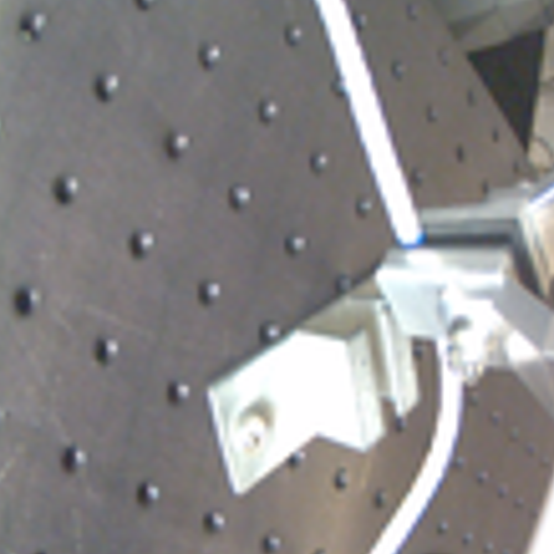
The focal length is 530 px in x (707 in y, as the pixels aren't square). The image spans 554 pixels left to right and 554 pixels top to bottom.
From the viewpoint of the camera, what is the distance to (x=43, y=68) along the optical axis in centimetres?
13.2

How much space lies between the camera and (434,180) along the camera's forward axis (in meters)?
0.23

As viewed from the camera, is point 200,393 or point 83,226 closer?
point 83,226

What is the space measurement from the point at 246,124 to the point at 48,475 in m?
0.10

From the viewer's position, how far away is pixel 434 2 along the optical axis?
82.7 centimetres

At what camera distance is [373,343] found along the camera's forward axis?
0.603 ft

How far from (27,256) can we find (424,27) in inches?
7.17

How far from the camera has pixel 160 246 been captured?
15.4cm

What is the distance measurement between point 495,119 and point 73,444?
0.766ft

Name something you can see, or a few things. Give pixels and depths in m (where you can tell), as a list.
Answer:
- cable (353, 58)
- perforated board (99, 175): 0.142 m
- metal bracket (312, 388): 0.180 m

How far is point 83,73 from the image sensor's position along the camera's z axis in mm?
139

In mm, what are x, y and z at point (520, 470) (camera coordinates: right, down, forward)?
(143, 86, 286)

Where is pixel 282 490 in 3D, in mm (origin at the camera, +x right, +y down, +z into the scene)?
(2, 56, 181)

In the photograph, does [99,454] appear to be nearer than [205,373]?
Yes

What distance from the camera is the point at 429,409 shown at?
0.23 m

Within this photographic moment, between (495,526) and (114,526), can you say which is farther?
(495,526)

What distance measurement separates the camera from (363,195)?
203 millimetres
